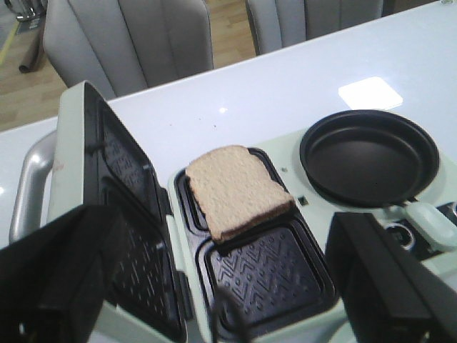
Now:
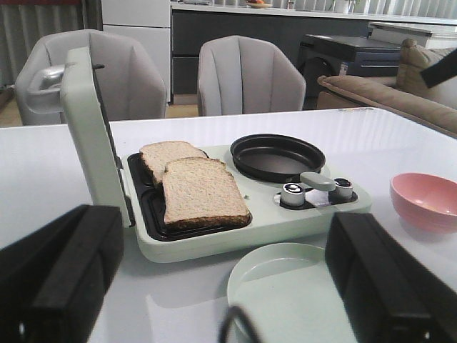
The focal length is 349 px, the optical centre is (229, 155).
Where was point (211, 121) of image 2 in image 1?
[270, 65]
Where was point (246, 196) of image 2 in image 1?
hidden
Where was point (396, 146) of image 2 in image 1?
out of view
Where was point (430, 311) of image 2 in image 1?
on the gripper
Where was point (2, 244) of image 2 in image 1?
hidden
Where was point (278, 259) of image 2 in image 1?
hidden
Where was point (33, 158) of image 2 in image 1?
hidden
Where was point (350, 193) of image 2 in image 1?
out of view
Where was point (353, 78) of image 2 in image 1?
out of view
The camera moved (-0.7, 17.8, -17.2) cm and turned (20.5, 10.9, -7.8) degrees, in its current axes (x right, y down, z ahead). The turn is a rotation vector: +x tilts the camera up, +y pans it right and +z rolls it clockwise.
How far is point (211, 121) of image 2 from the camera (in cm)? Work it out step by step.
Same point in image 1: (270, 65)
Lens distortion: small
Without the rotation = (270, 65) rotated by (-20.5, -10.9, 7.8) degrees = (206, 194)
Parallax in y = 194 − 121 = 73 px
Pixels from centre = 194 − 155 = 39 px
Depth = (focal length × move down − pixels from centre × move ahead) ÷ parallax = (349 × 17.8 − 39 × (-17.2)) ÷ 73 = (6212.2 − (-670.8)) ÷ 73 = 6883 ÷ 73 = 94.3 cm
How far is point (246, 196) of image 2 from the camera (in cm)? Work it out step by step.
Same point in image 1: hidden, so can't triangulate
Depth ≈ 50.4 cm
